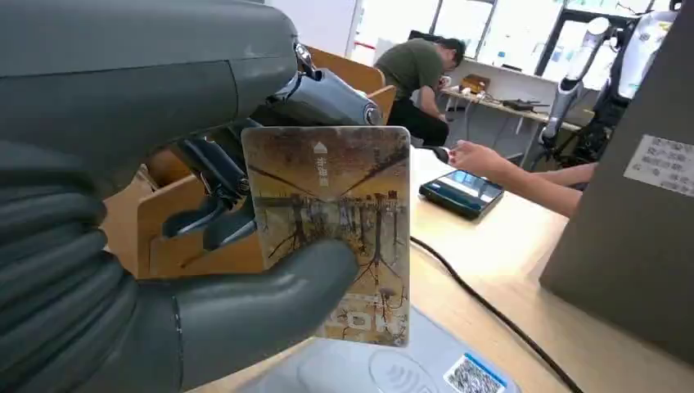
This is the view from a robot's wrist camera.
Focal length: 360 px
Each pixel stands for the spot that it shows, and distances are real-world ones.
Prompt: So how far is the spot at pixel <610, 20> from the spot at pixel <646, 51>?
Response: 22 cm.

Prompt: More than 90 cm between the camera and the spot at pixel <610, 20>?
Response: Yes.

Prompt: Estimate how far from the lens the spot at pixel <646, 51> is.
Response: 142 cm.

